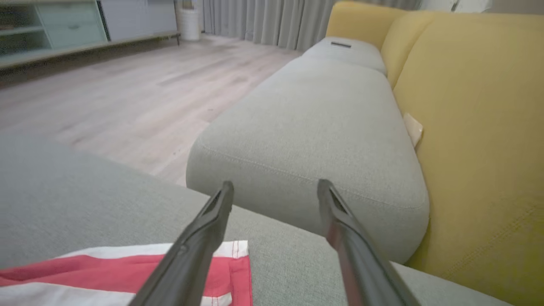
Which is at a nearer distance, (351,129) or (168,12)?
(351,129)

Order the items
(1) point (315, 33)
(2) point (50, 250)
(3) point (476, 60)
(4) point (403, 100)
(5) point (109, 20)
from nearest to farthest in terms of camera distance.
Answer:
(2) point (50, 250)
(3) point (476, 60)
(4) point (403, 100)
(5) point (109, 20)
(1) point (315, 33)

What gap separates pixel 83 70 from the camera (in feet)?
5.386

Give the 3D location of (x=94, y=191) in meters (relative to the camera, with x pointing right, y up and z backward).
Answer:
(-0.255, -0.030, -0.295)

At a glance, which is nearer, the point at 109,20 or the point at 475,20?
the point at 475,20

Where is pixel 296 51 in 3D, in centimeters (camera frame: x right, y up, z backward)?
(34.8, 175.4, -307.8)

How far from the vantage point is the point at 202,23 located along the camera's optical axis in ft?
10.800

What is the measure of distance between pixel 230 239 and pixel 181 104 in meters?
1.321

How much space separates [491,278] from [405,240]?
13.8 cm

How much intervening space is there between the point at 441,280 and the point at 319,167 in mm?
259

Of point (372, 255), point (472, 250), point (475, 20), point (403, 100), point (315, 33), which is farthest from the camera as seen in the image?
point (315, 33)

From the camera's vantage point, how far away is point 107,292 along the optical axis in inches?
6.54

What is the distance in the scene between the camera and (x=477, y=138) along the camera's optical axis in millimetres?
390

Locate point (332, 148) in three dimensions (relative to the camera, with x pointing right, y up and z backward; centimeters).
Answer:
(13.7, 5.0, -47.3)

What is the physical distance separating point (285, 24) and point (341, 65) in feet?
8.282

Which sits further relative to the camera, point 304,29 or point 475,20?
point 304,29

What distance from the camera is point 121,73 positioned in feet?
5.429

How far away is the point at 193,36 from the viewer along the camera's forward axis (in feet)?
9.228

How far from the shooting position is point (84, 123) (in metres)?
1.070

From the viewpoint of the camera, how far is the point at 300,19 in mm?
2946

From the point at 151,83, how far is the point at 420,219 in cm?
184.9

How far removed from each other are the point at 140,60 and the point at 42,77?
2.488 feet

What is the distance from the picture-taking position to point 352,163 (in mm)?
447
